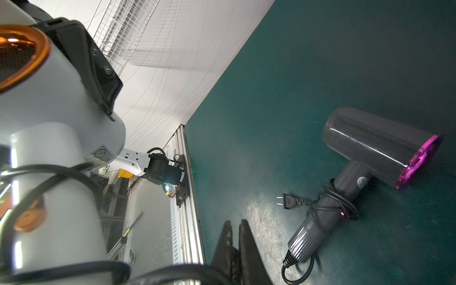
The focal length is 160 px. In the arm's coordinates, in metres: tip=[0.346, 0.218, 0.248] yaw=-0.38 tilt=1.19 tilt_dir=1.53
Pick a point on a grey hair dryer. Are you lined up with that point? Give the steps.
Grey hair dryer: at (387, 149)
Going straight down, the gripper lands at: (333, 247)
Error right in the picture ≈ 0.105 m
Error up in the picture ≈ 0.093 m
Picture right, in the arm's axes = (cos(yaw), sin(yaw)) = (cos(-0.38), sin(-0.38)) = (0.929, -0.371)
Picture up, in the arm's axes = (-sin(yaw), cos(yaw)) = (0.371, 0.929)
Move = error right × picture right + error up × picture up = 0.105 × (0.929, -0.371) + 0.093 × (0.371, 0.929) = (0.132, 0.047) m
Goal = tip + move = (0.346, 0.218) + (0.132, 0.047) = (0.478, 0.265) m
Distance to move = √(0.132² + 0.047²) = 0.140 m
Lined up (within 0.02 m)? 0.140 ≥ 0.02, so no
